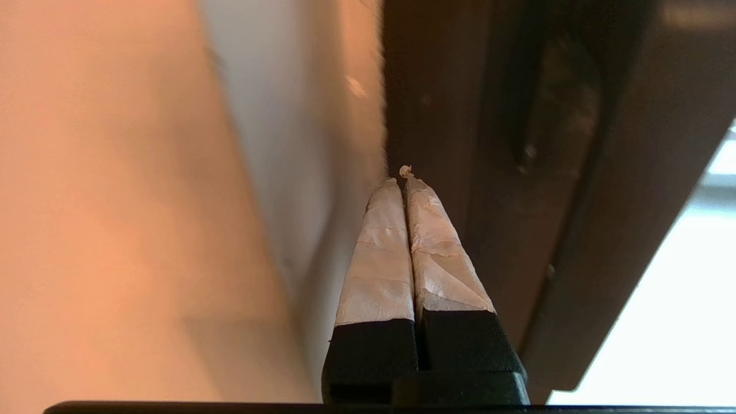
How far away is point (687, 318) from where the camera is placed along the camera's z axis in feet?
3.88

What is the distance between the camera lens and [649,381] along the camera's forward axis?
106.4 cm

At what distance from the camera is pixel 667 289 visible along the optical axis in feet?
4.15

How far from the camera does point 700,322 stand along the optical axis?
3.830 ft

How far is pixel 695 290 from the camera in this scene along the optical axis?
1.25m

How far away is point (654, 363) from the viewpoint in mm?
1095

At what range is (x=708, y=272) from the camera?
4.241ft

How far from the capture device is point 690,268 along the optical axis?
131.2 cm
